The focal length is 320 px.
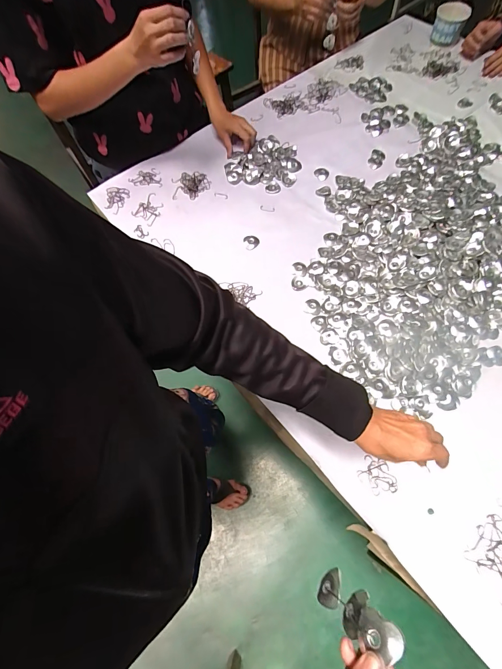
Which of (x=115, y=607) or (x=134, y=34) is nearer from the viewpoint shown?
(x=115, y=607)

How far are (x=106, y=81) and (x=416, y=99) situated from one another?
81.3 cm

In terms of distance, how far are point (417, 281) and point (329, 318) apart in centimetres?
18.7

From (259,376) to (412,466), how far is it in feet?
1.114

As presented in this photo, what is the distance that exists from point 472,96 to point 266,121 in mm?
592

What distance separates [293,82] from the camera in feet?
3.158

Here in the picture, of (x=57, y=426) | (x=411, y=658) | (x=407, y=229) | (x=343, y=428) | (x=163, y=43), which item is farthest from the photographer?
(x=411, y=658)

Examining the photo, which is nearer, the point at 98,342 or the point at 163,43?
the point at 98,342

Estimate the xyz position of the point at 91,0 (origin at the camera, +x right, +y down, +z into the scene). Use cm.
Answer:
(-26.8, -56.1, 53.5)

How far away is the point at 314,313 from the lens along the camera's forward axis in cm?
63.6

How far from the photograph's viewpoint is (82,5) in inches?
21.50

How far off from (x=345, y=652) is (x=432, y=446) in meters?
0.216

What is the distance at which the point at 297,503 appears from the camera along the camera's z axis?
1.172 meters

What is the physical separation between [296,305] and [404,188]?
0.396m

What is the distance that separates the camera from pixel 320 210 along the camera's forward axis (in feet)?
2.454

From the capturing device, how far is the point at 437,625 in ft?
3.280

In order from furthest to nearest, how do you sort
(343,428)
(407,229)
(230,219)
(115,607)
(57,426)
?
(230,219) > (407,229) > (343,428) > (115,607) > (57,426)

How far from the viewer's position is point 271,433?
1.266 m

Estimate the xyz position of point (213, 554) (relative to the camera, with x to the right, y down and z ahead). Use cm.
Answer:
(-13.1, 77.5, 112.4)

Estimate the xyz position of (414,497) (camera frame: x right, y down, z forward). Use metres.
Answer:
(0.253, 0.252, 0.493)

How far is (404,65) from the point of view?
3.282 ft

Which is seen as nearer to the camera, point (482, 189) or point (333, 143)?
point (482, 189)

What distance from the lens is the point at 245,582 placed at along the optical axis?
42.91 inches
